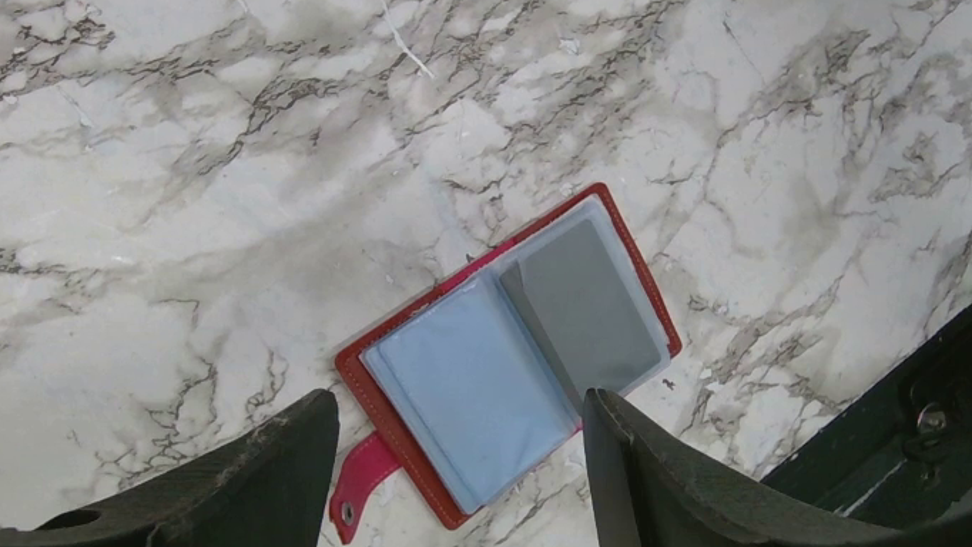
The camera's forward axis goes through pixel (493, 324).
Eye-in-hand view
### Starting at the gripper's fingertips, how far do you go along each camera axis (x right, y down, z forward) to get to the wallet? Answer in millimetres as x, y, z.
[29, -19, 146]

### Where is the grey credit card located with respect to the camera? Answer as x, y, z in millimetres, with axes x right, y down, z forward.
[34, -17, 297]

